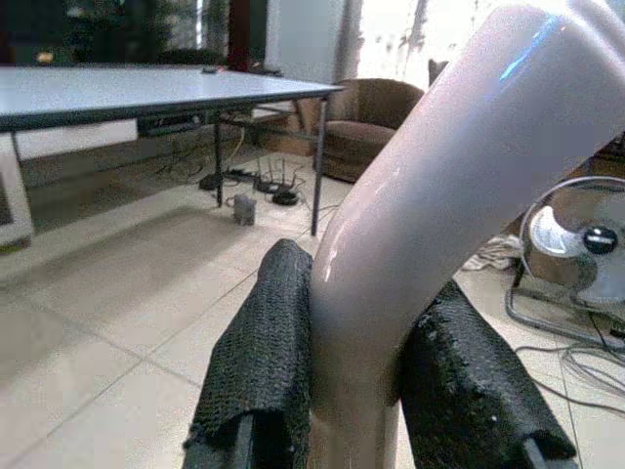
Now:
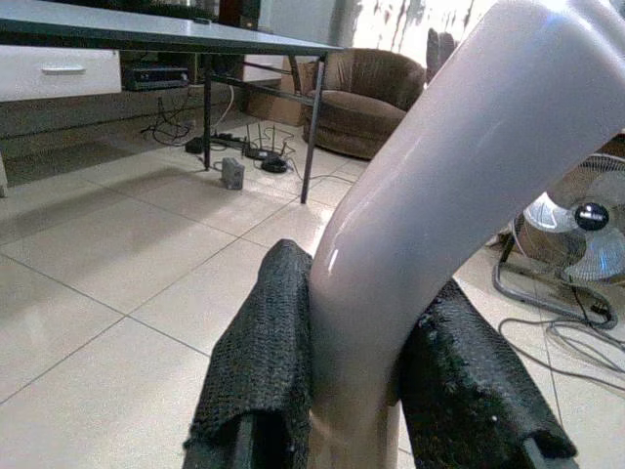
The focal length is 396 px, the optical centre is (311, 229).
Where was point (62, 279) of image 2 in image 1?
[84, 325]
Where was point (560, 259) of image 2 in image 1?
[572, 282]
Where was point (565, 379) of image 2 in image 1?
[583, 410]
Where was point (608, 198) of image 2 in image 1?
[616, 221]
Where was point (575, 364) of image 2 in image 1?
[593, 394]
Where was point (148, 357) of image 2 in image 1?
[166, 399]
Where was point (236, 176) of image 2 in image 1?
[248, 212]
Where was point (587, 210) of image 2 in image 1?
[595, 233]
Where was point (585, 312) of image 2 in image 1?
[602, 336]
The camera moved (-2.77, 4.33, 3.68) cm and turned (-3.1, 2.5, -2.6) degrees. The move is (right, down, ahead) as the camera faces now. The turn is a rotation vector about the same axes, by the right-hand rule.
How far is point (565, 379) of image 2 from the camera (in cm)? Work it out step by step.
Match in image 1: (583, 410)
Lens distortion: small
Without the rotation = (583, 410) rotated by (3.1, -2.5, 2.6) degrees = (545, 391)
Parallax in x = 545 − 565 = -20 px
Pixels from centre = 545 − 311 = 234 px
Depth = (focal length × move right − pixels from centre × move ahead) ÷ parallax = (396 × (-2.77) − 234 × 3.68) ÷ (-20) = (-1096.92 − 861.12) ÷ (-20) = -1958.04 ÷ (-20) = 97.9 cm
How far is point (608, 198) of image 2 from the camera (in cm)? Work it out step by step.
Match in image 1: (616, 221)
Lens distortion: small
Without the rotation = (616, 221) rotated by (3.1, -2.5, 2.6) degrees = (590, 213)
Parallax in x = 590 − 608 = -18 px
Pixels from centre = 590 − 311 = 279 px
Depth = (focal length × move right − pixels from centre × move ahead) ÷ parallax = (396 × (-2.77) − 279 × 3.68) ÷ (-18) = (-1096.92 − 1026.72) ÷ (-18) = -2123.64 ÷ (-18) = 118.0 cm
